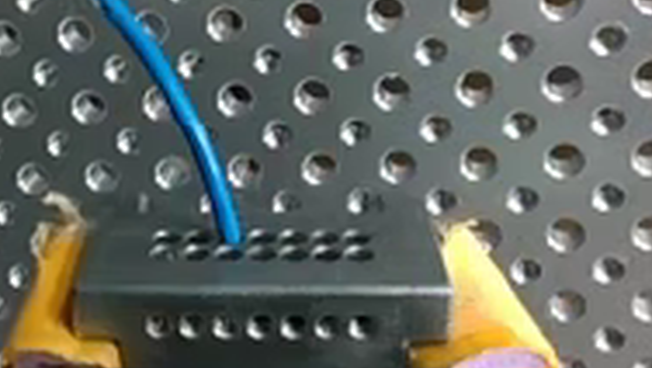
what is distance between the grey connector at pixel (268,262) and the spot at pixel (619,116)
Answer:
15.6cm.
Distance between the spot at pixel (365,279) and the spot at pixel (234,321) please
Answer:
1.6cm.
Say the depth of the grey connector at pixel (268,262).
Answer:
12.6cm.
